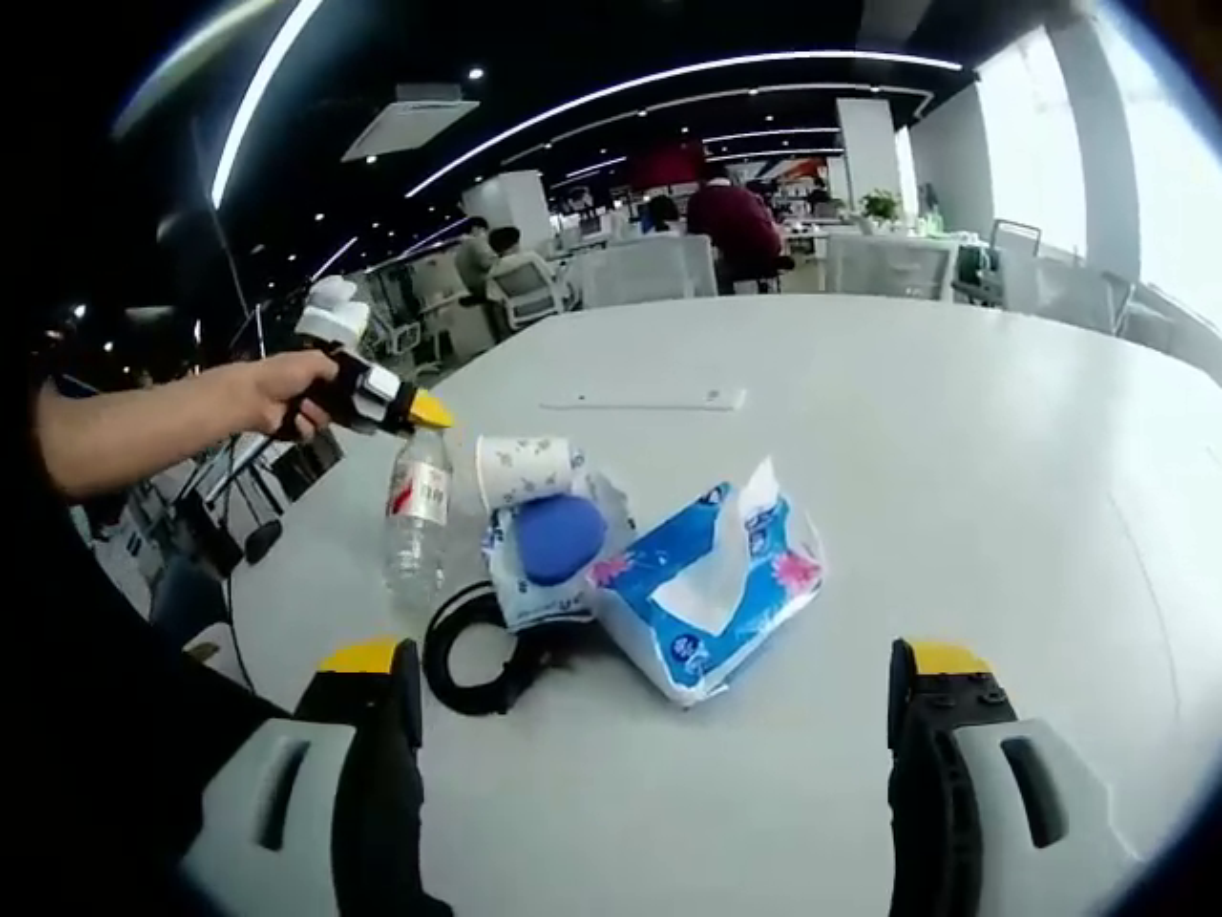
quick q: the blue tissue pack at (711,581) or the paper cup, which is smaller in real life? paper cup
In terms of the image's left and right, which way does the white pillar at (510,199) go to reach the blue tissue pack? right
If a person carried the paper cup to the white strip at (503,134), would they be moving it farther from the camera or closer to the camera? farther
